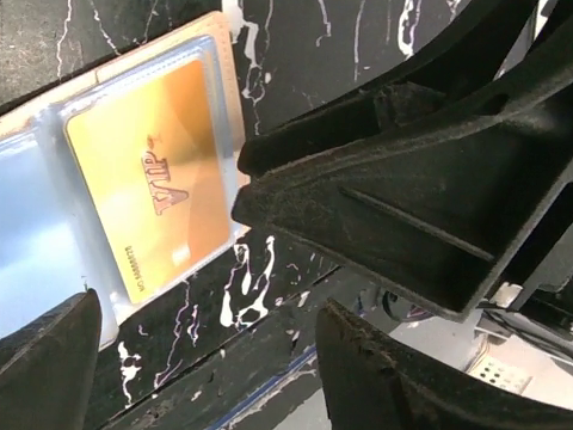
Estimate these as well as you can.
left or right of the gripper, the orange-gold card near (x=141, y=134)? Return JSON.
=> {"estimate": "left"}
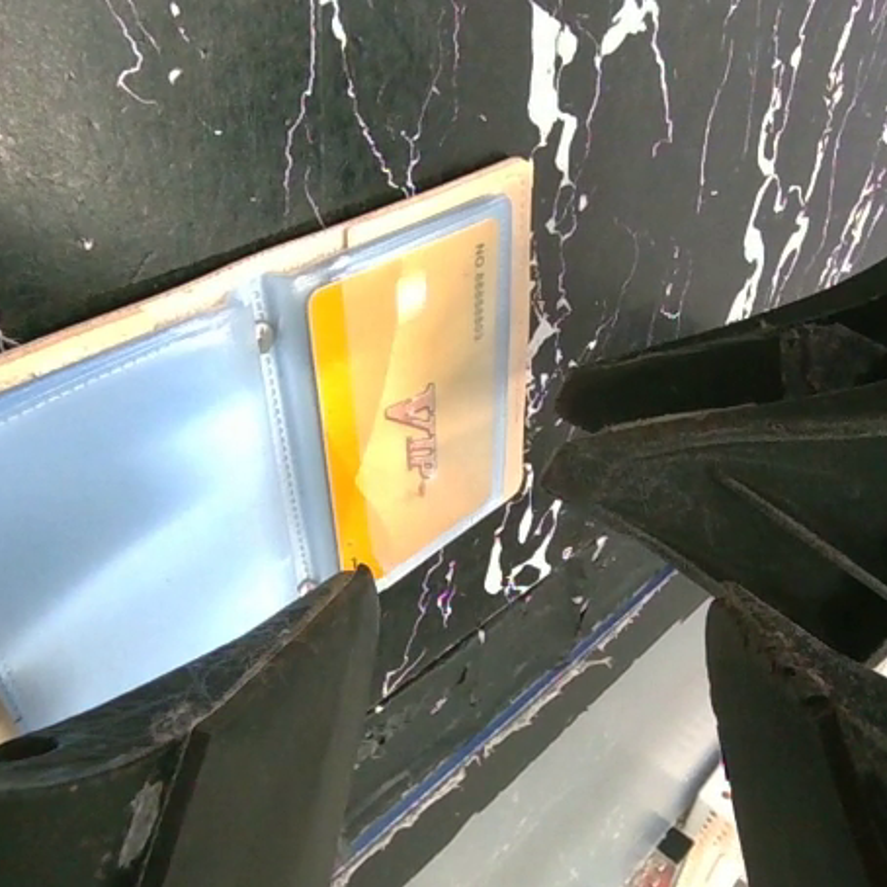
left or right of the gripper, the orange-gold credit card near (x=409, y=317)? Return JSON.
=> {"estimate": "left"}
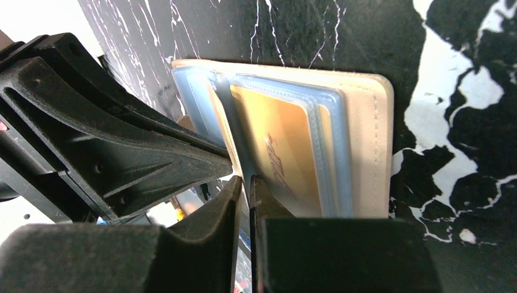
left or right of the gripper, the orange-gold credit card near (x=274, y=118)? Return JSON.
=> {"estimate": "right"}
